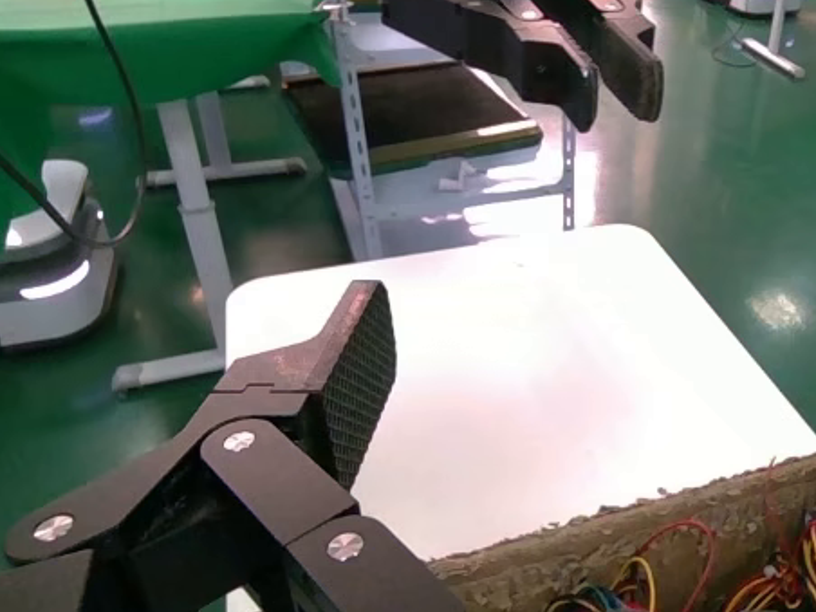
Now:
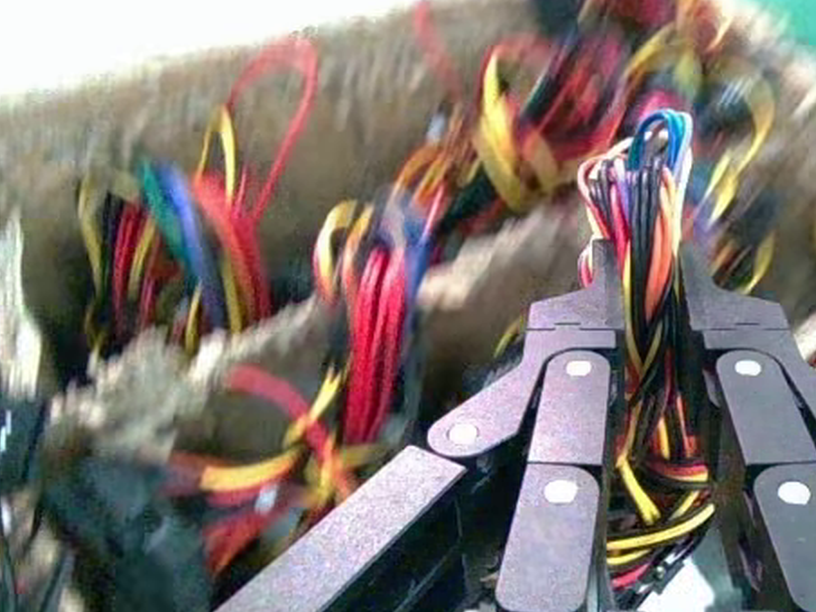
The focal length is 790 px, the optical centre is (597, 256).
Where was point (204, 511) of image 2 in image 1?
out of view
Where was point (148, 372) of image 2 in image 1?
out of view
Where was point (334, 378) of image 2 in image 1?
out of view
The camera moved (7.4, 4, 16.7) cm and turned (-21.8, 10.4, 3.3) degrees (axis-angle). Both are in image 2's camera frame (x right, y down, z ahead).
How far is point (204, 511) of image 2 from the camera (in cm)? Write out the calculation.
Match in image 1: out of view, so can't triangulate
Estimated depth ≈ 22.1 cm
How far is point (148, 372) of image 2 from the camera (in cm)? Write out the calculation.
Match in image 1: out of view, so can't triangulate
Estimated depth ≈ 22.0 cm
